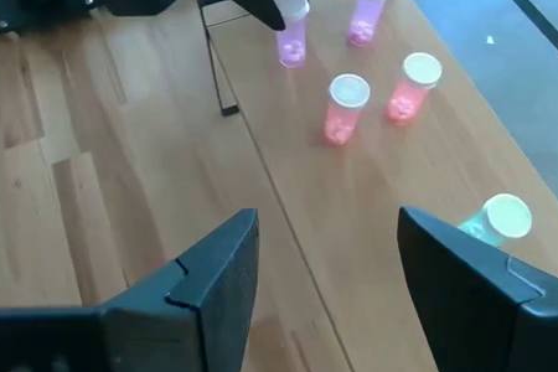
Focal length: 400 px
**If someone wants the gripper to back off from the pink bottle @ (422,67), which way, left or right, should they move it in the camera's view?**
left

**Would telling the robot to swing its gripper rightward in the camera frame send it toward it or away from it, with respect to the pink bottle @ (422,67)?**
toward it

